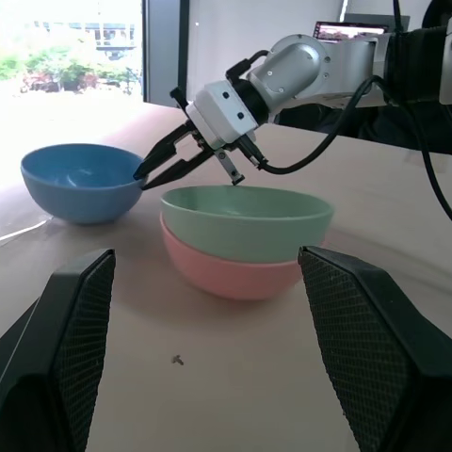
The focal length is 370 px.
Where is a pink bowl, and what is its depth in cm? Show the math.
Position in the image: (231, 272)
Edge pixels: (166, 246), (287, 288)
Span in pixels = sqrt((287 - 166)^2 + (288 - 246)^2) = 128 px
Physical span ≈ 9.5 cm
Depth = focal length * physical span / span in pixels = 370 * 9.5 / 128 = 27.5 cm
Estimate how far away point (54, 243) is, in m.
0.36
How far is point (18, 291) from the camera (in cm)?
29.5
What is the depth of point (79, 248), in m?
0.35
